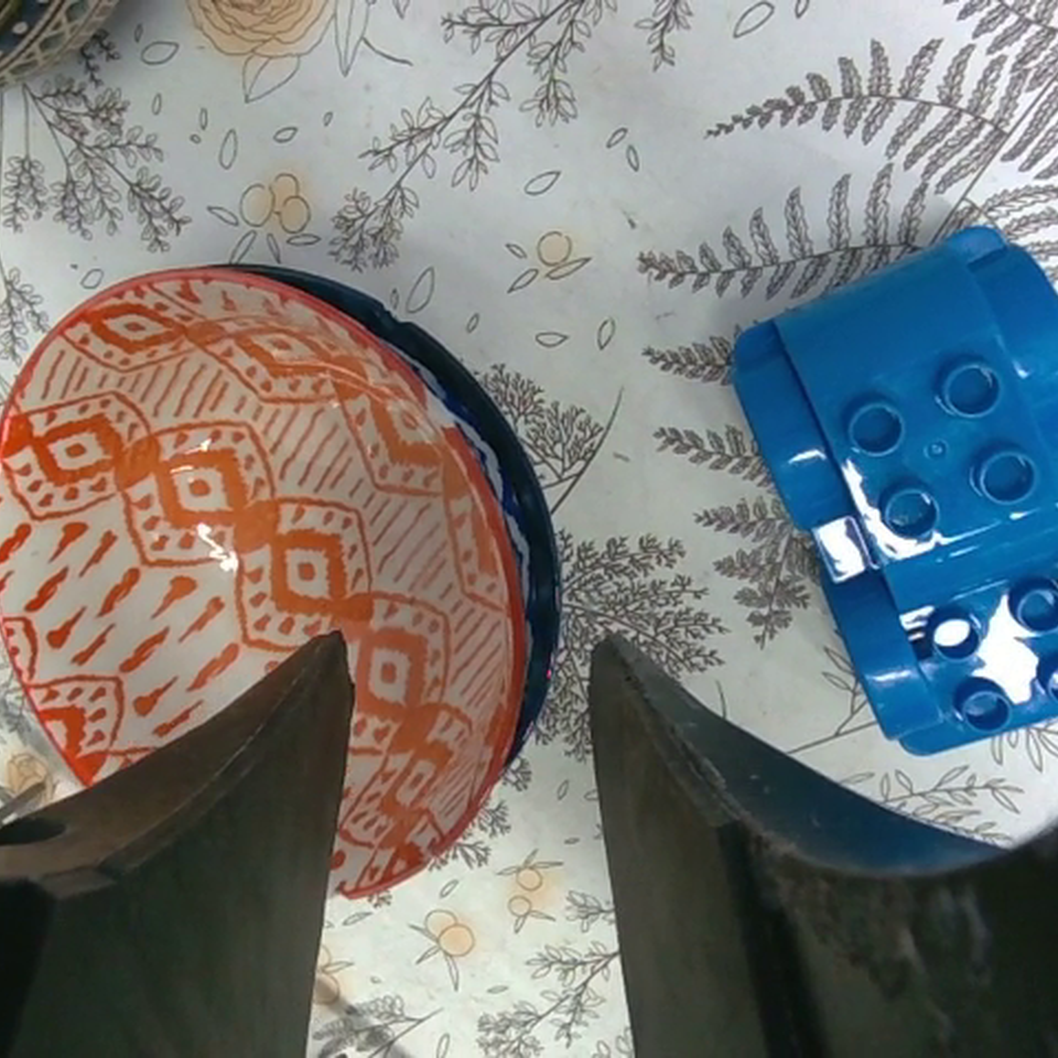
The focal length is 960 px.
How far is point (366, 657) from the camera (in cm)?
17.0
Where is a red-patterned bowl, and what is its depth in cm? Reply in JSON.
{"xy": [256, 560], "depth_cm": 17.8}
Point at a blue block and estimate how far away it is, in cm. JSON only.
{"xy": [962, 519], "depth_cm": 16.7}
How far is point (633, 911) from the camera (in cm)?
10.7
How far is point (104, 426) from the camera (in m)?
0.18
